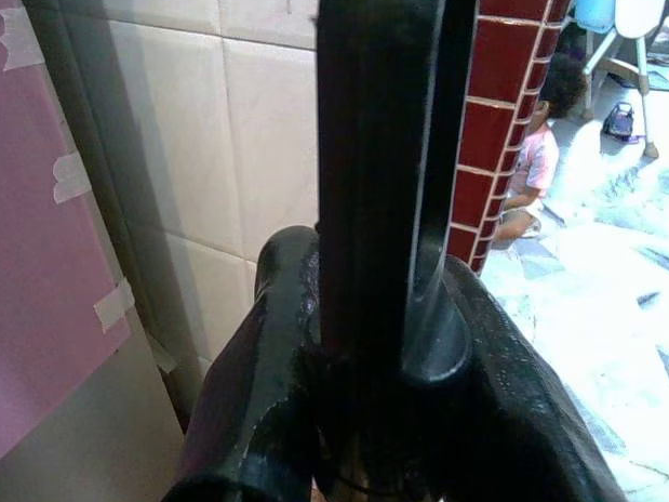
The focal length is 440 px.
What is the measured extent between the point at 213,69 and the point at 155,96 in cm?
8.2

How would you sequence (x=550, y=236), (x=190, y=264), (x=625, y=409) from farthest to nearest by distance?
(x=550, y=236) > (x=625, y=409) > (x=190, y=264)

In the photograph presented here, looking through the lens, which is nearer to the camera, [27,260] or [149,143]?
[27,260]

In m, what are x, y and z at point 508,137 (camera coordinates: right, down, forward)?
(0.114, -0.074, 0.284)

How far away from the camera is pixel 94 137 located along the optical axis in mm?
477

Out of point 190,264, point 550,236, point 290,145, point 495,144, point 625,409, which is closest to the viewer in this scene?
point 495,144

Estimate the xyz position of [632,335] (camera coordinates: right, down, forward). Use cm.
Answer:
(69.3, 19.7, 100.4)

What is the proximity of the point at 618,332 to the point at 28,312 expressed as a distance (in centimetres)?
113.3

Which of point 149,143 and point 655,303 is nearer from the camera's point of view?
point 149,143

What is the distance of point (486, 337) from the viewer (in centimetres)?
6.3

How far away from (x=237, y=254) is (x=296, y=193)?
0.422 feet

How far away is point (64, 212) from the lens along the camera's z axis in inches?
14.08

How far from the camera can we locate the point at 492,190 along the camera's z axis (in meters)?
0.310

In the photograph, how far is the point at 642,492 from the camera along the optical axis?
2.525 feet

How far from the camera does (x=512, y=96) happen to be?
27.0cm

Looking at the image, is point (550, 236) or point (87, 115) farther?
point (550, 236)

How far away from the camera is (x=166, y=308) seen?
61.6 centimetres

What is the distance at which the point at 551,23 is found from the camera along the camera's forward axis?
0.242m

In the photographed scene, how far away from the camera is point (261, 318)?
65mm

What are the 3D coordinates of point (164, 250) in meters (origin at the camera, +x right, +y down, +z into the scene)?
(-0.210, 0.000, 0.543)

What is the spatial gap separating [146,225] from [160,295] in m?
0.118

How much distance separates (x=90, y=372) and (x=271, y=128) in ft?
0.965

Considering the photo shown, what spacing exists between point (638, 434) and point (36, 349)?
1.005 meters
